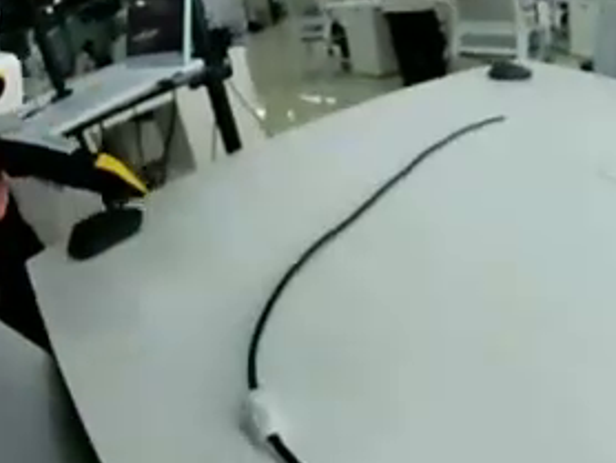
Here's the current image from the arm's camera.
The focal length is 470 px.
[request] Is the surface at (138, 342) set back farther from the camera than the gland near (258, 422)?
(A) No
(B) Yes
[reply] (B)
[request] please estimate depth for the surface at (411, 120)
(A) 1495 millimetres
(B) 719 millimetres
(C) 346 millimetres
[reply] (B)
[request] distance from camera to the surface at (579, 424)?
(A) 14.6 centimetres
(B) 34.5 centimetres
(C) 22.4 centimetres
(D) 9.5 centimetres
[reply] (C)
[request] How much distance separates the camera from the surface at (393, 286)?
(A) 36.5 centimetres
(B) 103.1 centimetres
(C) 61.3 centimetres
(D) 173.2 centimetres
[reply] (A)
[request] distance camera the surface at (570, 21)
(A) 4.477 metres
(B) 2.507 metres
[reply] (A)
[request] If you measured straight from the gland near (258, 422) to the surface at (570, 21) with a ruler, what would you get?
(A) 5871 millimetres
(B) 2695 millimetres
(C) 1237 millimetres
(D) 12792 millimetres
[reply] (A)
